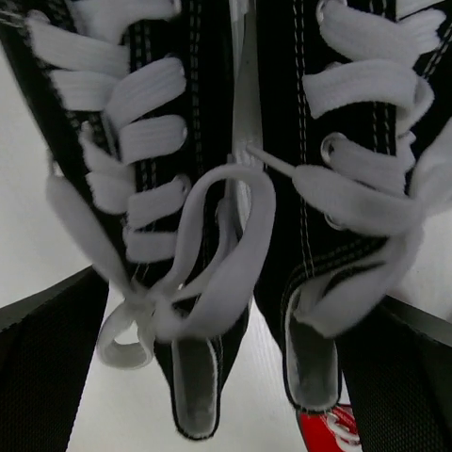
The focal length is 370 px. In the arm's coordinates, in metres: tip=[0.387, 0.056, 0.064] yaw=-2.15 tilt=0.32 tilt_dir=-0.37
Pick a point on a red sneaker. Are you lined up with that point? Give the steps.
Red sneaker: pixel (330, 432)
Going straight down, the gripper lands at: (222, 212)
Gap right in the picture ~ 0.073 m
Gap up in the picture ~ -0.147 m
Picture right, in the arm's axes = (cos(yaw), sin(yaw)) = (cos(-2.15), sin(-2.15)) = (-0.547, -0.837)
Picture up, in the arm's axes = (-sin(yaw), cos(yaw)) = (0.837, -0.547)
Move = gap right * picture right + gap up * picture up = 0.073 * (-0.547, -0.837) + (-0.147) * (0.837, -0.547) = (-0.163, 0.019) m
New position = tip + move = (0.387, 0.056) + (-0.163, 0.019) = (0.224, 0.075) m
Distance to move = sqrt((-0.163)**2 + 0.019**2) = 0.164 m
Lined up (within 0.02 m)? 0.164 >= 0.02, so no
